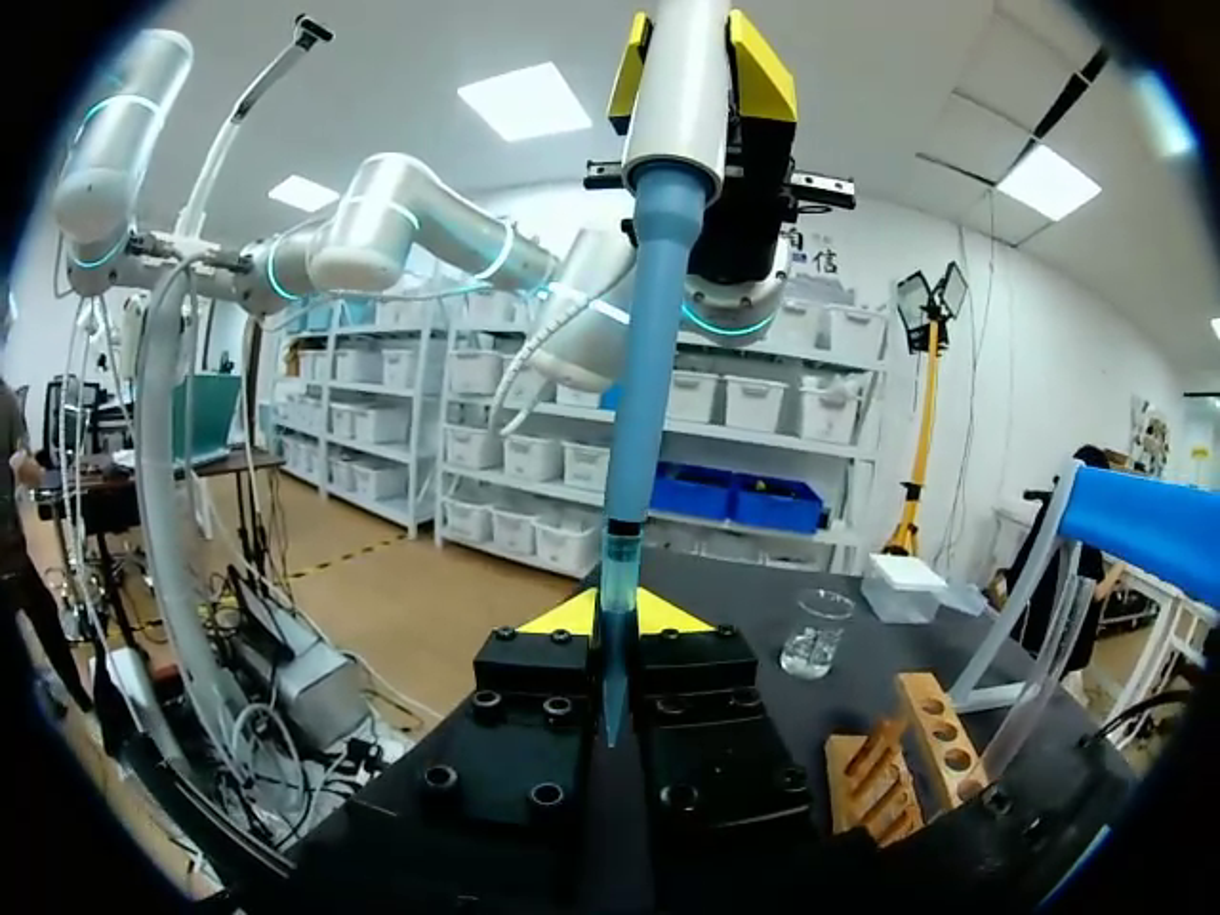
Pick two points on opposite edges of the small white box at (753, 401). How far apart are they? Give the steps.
Actual size ≈ 21.8 cm
Opposite edges: (750, 427), (756, 380)
Apparent size = sqrt((756 - 750)^2 + (427 - 380)^2) = 47 px
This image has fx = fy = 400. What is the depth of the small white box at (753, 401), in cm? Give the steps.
Distance = focal length * actual size / apparent size = 400 * 21.8 / 47 = 185.5 cm
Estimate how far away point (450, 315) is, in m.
2.31
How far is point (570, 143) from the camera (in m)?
2.06
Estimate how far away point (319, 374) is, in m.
2.70
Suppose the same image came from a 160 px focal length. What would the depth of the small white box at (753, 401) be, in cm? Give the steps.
Distance = focal length * actual size / apparent size = 160 * 21.8 / 47 = 74.2 cm
